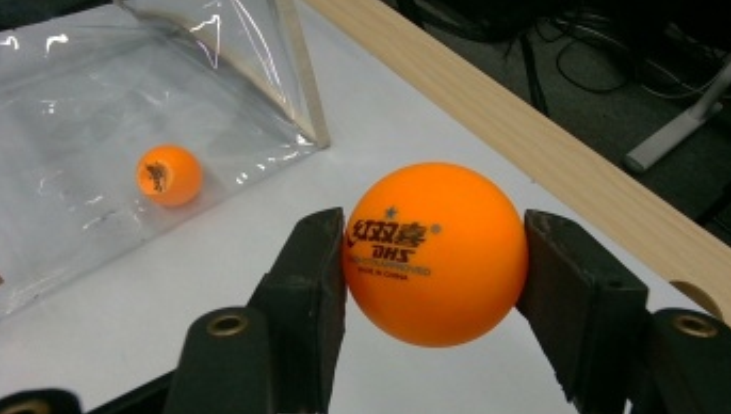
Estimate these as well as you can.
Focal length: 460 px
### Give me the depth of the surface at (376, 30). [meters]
0.507 meters

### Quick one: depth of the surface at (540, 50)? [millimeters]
1581 millimeters

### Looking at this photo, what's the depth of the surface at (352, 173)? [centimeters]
35.5 centimeters

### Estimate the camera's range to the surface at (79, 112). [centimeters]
37.8 centimeters

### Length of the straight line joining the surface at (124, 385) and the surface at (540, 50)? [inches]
64.9 inches

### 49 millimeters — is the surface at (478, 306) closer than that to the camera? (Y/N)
N

